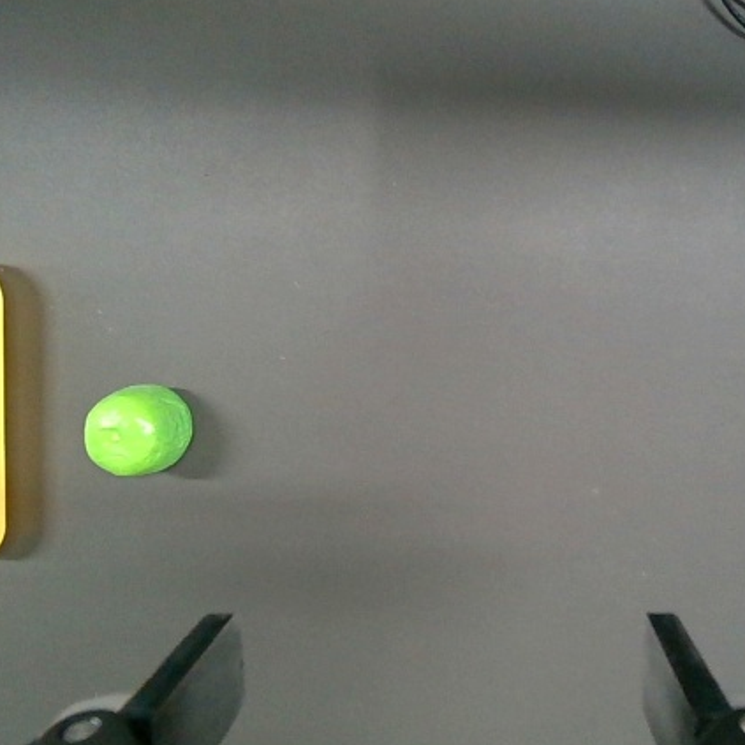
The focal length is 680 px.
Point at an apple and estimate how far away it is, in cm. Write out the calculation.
Pixel: (140, 432)
Opposite edges: (131, 386), (146, 474)
Size in the image = sqrt((146 - 131)**2 + (474 - 386)**2) = 89 px
Physical size ~ 7.2 cm
Distance = focal length * physical size / size in the image = 680 * 7.2 / 89 = 55.0 cm
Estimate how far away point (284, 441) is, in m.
0.59
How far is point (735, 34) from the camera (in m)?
0.54
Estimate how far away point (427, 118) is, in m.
0.56
